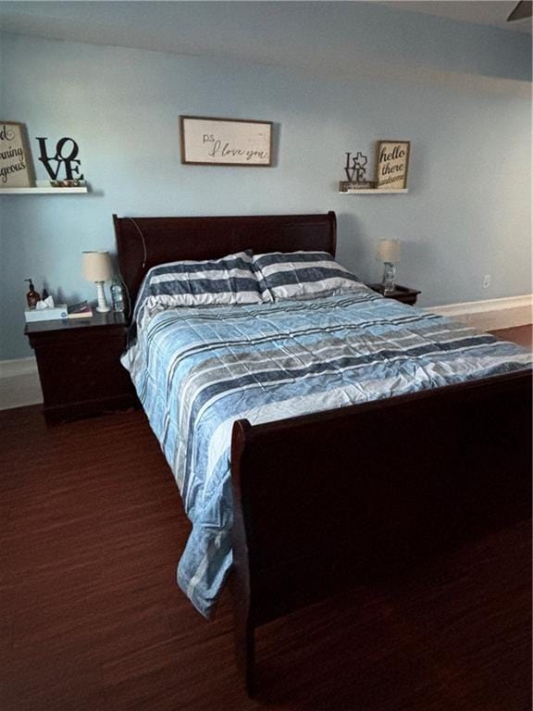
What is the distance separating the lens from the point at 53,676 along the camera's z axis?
132 cm

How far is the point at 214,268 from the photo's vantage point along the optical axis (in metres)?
2.81

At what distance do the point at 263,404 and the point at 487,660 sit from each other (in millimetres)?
1057

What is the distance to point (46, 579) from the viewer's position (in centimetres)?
165

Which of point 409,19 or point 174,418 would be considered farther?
point 409,19

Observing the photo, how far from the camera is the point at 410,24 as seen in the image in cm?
279

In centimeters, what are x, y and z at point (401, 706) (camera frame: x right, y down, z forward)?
(38, 100, 125)

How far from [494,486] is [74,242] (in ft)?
8.81

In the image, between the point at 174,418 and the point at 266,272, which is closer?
the point at 174,418

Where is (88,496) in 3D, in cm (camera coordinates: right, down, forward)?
(-85, 67, 209)

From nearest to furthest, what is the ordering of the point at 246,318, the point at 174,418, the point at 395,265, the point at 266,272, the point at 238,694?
the point at 238,694 < the point at 174,418 < the point at 246,318 < the point at 266,272 < the point at 395,265

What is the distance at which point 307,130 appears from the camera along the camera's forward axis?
3.18 m

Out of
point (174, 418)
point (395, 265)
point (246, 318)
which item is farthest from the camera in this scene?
point (395, 265)

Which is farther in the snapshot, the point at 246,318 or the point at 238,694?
the point at 246,318

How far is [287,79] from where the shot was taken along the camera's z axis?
3012 mm

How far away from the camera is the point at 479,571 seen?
1681 mm

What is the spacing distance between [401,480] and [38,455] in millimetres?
2000

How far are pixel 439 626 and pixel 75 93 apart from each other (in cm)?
318

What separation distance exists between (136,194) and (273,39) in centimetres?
123

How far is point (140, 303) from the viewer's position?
2.73 metres

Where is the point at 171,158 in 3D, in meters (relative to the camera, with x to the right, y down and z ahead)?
(-0.63, -1.30, 2.88)

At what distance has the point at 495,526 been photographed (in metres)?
1.53

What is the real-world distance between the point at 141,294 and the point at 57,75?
1.31 meters
